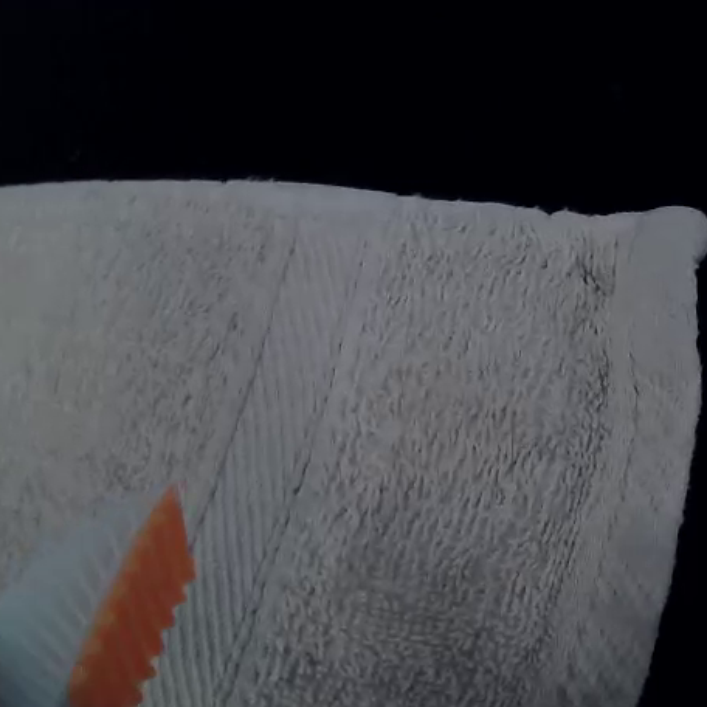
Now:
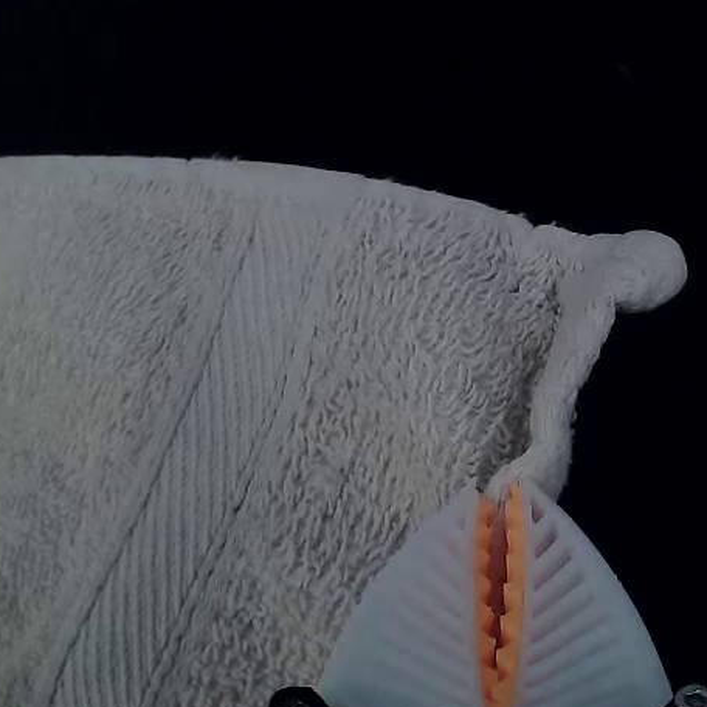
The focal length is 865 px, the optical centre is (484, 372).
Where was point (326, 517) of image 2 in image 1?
[383, 488]
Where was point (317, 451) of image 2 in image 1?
[369, 433]
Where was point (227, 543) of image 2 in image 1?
[290, 520]
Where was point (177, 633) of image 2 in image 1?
[252, 607]
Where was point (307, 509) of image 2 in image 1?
[365, 484]
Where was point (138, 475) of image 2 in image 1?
[207, 466]
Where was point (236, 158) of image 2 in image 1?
[272, 179]
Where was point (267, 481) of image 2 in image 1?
[323, 463]
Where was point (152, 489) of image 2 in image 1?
[222, 478]
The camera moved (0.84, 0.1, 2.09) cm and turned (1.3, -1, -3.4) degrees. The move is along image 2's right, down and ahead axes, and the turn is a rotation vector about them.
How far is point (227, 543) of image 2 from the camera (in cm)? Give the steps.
Same point in image 1: (290, 520)
Lens distortion: too large to triangulate
Depth: about 13.1 cm
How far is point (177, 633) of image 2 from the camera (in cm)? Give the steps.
Same point in image 1: (252, 607)
Lens distortion: too large to triangulate
Depth: about 13.0 cm
